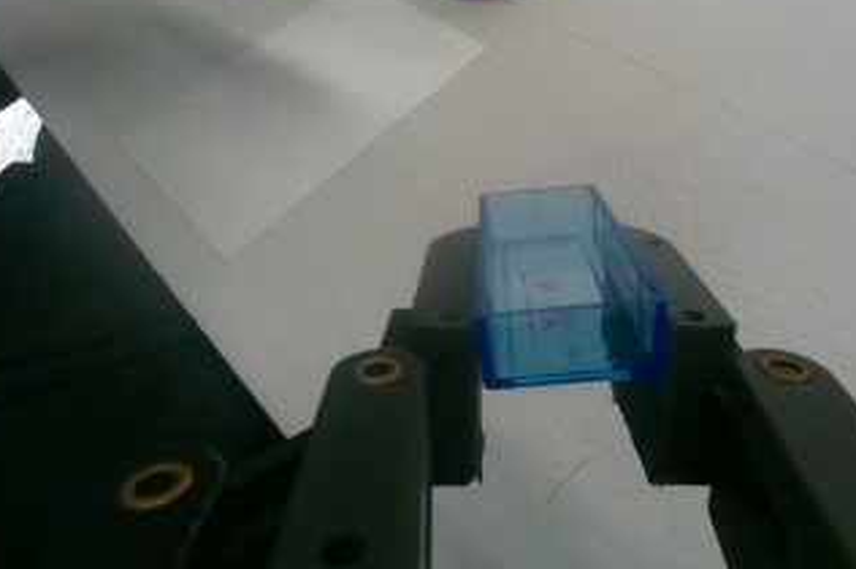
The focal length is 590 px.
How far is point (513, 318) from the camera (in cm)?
7.9
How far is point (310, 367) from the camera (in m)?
0.199
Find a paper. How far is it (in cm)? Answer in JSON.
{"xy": [266, 128], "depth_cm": 26.6}
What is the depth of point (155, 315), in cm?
22.5
